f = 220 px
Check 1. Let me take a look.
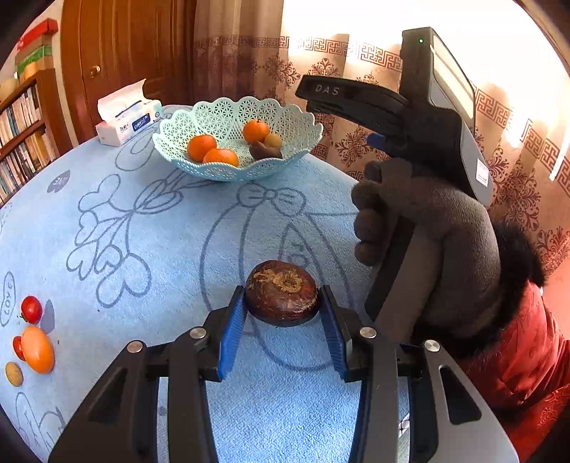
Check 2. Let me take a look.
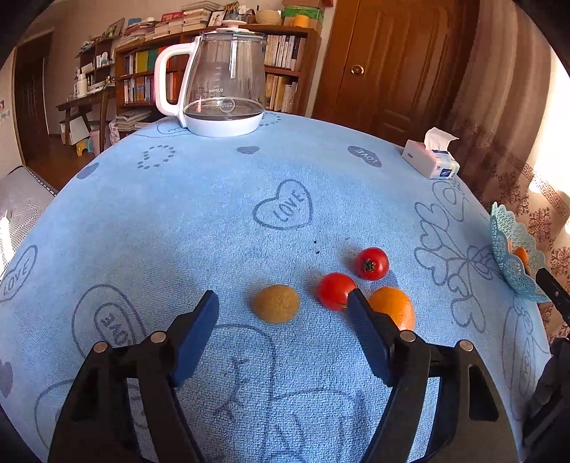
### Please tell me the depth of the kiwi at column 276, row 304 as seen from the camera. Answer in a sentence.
I'd estimate 0.128 m.

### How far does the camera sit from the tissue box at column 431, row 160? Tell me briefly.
Around 0.350 m.

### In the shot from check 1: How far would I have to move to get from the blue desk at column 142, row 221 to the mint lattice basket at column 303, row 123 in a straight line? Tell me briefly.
Straight line: 0.251 m.

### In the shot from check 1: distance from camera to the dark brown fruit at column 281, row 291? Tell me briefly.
About 0.112 m.

